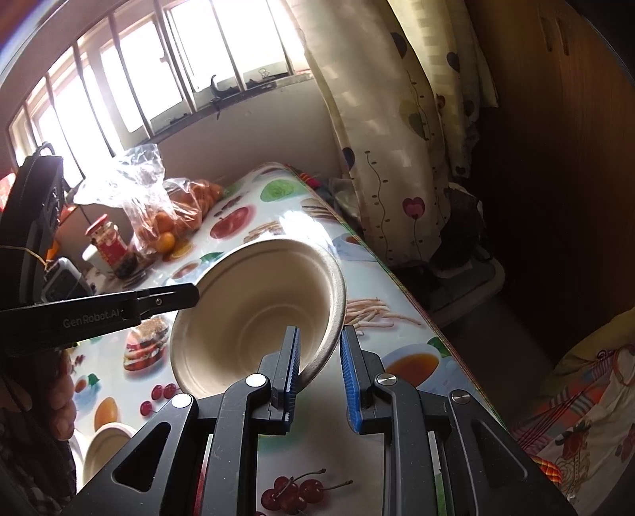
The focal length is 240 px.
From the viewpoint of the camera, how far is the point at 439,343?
16.9 cm

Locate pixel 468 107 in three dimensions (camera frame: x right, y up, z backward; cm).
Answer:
(44.2, 47.1, -49.0)

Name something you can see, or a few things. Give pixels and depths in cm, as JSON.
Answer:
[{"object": "red-lidded jar", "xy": [109, 242], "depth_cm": 35.4}]

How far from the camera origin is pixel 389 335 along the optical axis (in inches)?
7.09

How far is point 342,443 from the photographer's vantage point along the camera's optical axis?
5.27 inches

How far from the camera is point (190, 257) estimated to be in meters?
0.369

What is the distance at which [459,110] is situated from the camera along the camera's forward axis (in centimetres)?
49.3

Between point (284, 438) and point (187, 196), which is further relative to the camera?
point (187, 196)

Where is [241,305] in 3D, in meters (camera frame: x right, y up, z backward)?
(-0.061, -0.029, -0.191)

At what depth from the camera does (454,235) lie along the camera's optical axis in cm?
51.8

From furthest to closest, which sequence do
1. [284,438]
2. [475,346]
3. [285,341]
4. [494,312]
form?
[494,312]
[475,346]
[284,438]
[285,341]

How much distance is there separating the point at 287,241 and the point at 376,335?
10.0 cm

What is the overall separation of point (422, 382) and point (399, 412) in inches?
4.15

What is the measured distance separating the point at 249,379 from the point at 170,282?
33.2 cm

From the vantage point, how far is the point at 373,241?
46.8cm

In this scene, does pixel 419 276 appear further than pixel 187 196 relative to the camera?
Yes

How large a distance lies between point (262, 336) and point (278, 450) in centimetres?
9.2

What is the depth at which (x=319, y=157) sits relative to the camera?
64.6 cm
